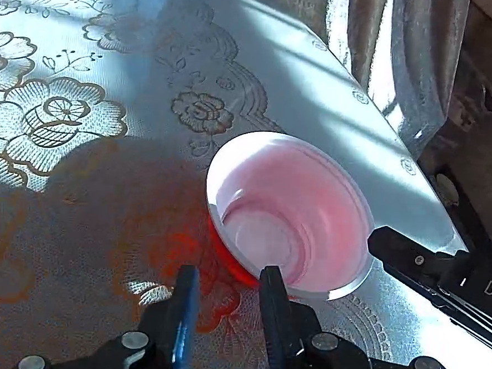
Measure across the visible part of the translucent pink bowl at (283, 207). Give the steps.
Physical size ≈ 11.4 cm
Opposite edges: (228, 142), (353, 290)
Size in the image = √((353 - 228)² + (290 - 142)²) = 194 px
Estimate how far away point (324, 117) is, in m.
0.368
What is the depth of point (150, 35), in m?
0.348
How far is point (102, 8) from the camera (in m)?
0.353
